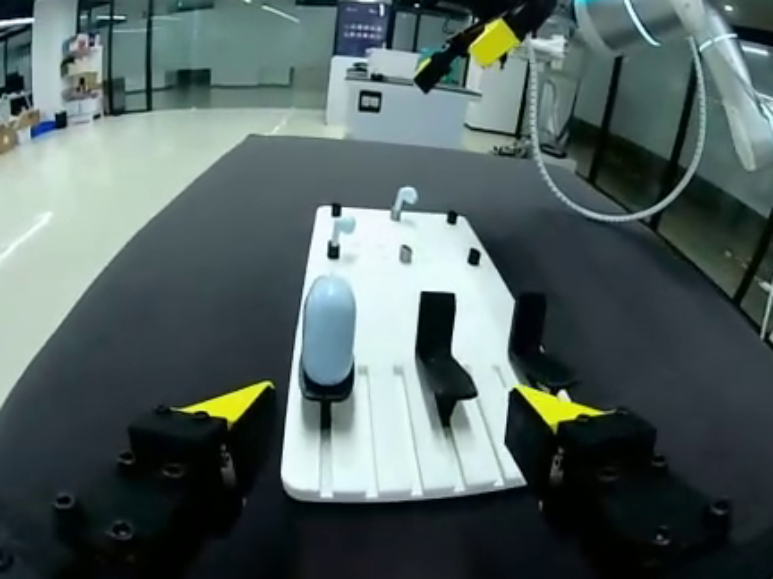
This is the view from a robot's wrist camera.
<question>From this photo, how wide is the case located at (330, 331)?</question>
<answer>2.3 cm</answer>
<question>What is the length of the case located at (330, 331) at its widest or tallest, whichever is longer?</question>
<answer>5.8 cm</answer>
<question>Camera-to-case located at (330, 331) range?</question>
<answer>16.1 cm</answer>
